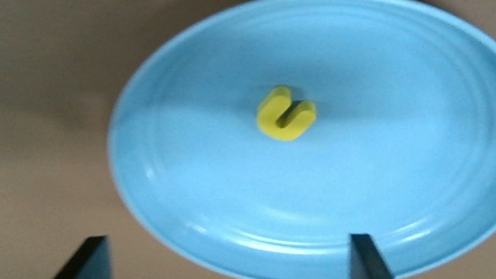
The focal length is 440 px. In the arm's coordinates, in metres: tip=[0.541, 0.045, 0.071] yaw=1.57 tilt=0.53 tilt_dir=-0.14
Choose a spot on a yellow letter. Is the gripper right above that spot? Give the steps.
Yellow letter: at (287, 115)
Where the gripper would land: (246, 126)
Offset right in the picture ≈ 0.021 m
Offset up in the picture ≈ 0.012 m
Picture right, in the arm's axes = (cos(yaw), sin(yaw)) = (cos(1.57), sin(1.57)) = (0.001, 1.000)
Picture up, in the arm's axes = (-sin(yaw), cos(yaw)) = (-1.000, 0.001)
Move = offset right × picture right + offset up × picture up = 0.021 × (0.001, 1.000) + 0.012 × (-1.000, 0.001) = (-0.012, 0.021) m
Goal = tip + move = (0.541, 0.045) + (-0.012, 0.021) = (0.529, 0.066) m
Length of the move = √((-0.012)² + 0.021²) = 0.024 m
Lined up (within 0.02 m)? 0.024 ≥ 0.02, so no
